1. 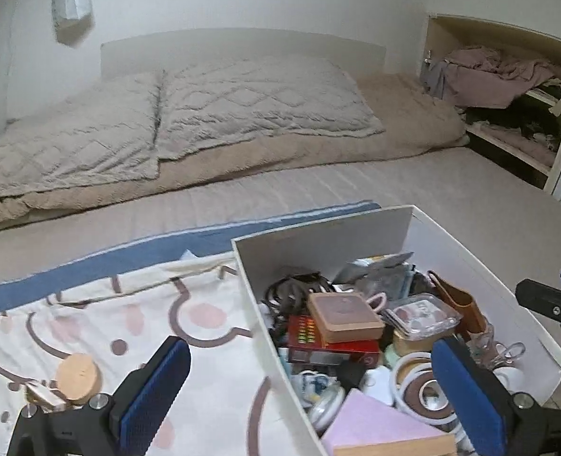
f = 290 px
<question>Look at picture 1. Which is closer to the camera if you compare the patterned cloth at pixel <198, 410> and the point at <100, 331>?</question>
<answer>the patterned cloth at pixel <198, 410></answer>
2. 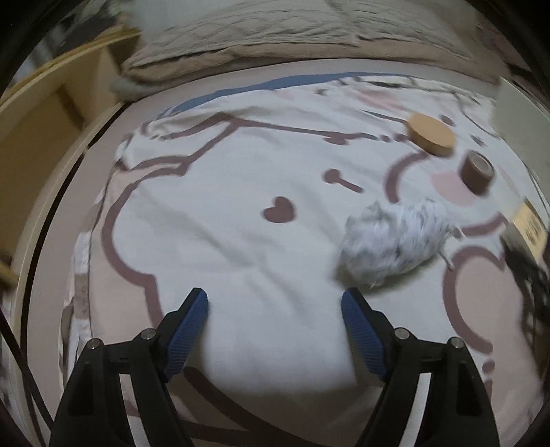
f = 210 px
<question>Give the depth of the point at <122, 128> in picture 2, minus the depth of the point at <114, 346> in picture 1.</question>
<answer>5.6 cm</answer>
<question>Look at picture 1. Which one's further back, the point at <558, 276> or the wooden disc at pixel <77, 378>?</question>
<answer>the point at <558, 276></answer>
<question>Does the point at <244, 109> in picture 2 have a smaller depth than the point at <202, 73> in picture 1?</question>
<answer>yes</answer>
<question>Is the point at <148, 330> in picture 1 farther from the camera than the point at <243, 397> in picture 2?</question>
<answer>yes</answer>
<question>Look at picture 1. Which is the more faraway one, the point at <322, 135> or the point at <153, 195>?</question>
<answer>the point at <322, 135></answer>
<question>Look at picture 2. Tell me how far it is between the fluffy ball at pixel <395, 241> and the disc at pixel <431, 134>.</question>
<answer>17.5 cm</answer>
